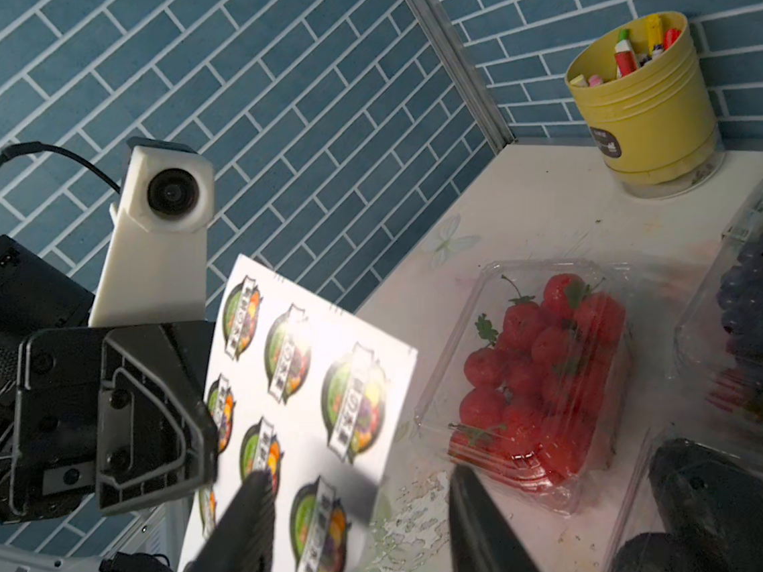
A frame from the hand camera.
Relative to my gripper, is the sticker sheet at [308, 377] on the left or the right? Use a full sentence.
With the gripper as reference, the sticker sheet at [308, 377] sits to the left.
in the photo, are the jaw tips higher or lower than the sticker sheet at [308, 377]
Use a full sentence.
In the photo, the jaw tips appear lower than the sticker sheet at [308, 377].
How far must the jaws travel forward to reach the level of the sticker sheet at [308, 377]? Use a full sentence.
Measured along the approach axis, the fingertips are short of the sticker sheet at [308, 377] by 2.5 centimetres.
